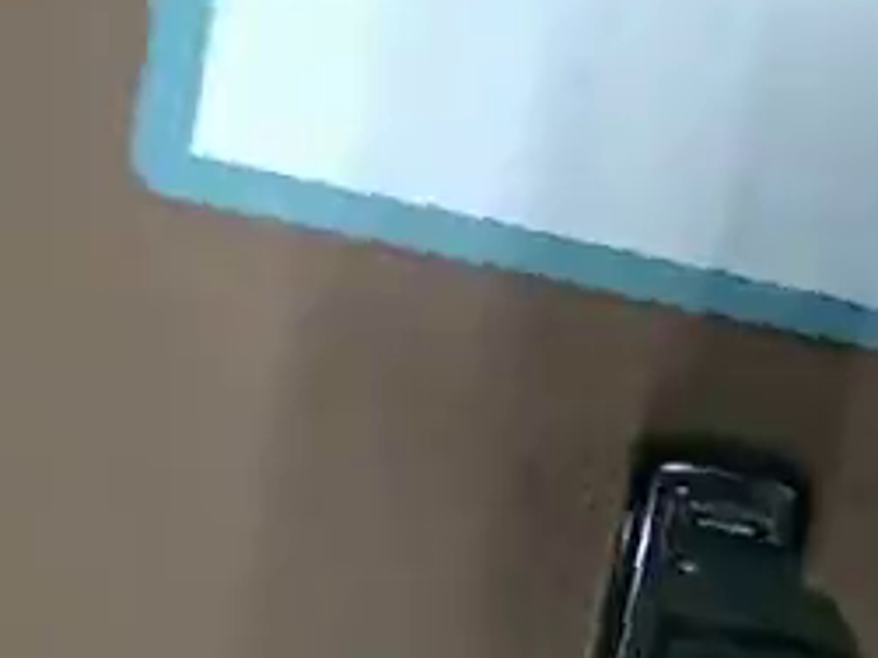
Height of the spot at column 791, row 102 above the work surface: 0.000 meters.
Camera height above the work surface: 0.277 meters.
